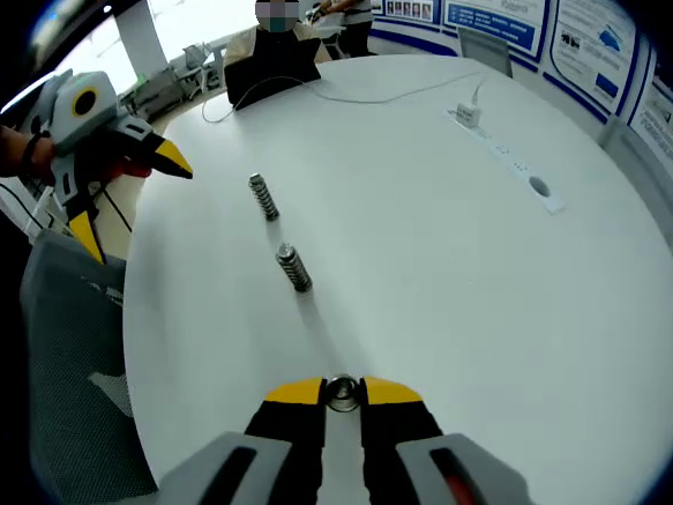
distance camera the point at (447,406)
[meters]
That's 0.146 m.
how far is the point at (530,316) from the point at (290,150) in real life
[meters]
Looks like 0.357 m.
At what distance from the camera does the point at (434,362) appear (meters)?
0.166 m or so.
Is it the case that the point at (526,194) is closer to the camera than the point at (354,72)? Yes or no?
yes
